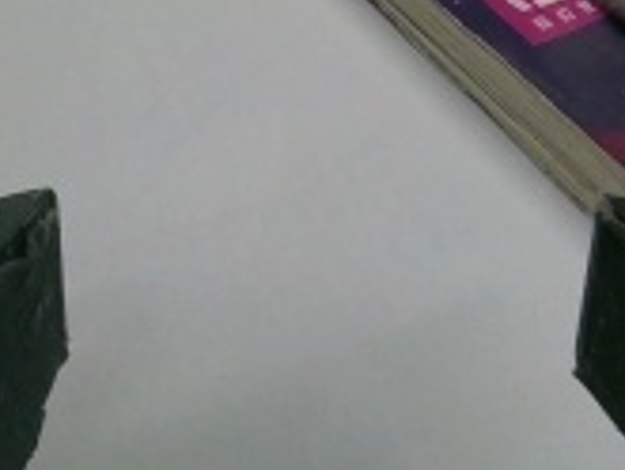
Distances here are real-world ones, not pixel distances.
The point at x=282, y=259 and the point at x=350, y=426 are 0.04m apart.
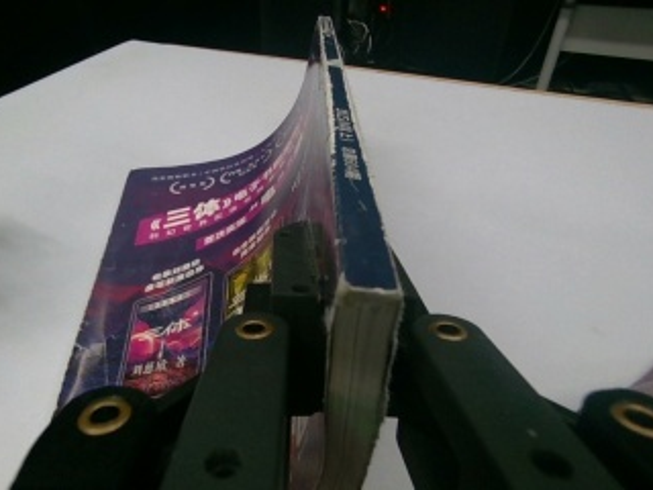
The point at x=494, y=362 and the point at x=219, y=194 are 0.24m apart.
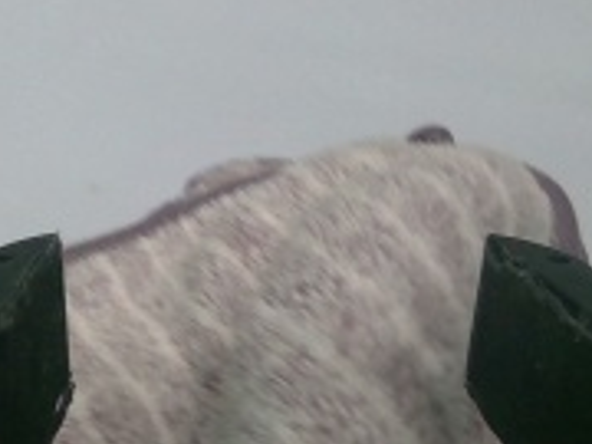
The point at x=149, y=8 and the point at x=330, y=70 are 0.08m apart.
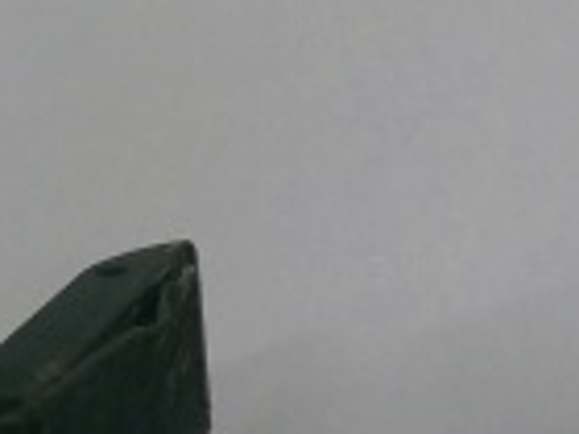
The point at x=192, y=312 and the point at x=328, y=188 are 0.08m apart.
